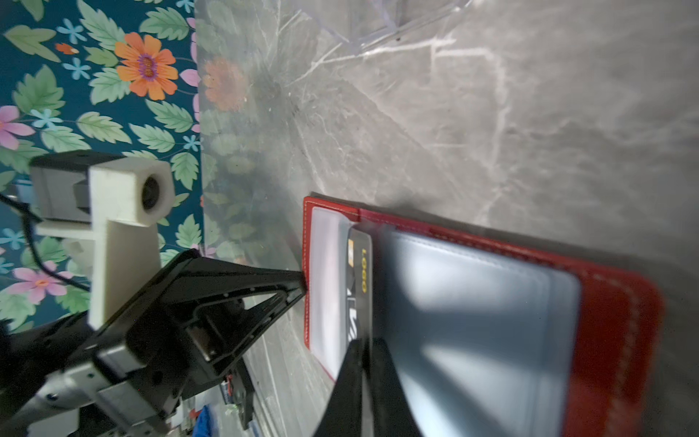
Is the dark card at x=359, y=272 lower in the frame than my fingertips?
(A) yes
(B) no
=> B
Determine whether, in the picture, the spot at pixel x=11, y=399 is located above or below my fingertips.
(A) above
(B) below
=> B
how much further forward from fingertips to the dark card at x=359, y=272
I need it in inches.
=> 1.0 in.
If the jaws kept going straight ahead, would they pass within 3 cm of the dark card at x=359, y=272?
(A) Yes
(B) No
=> A
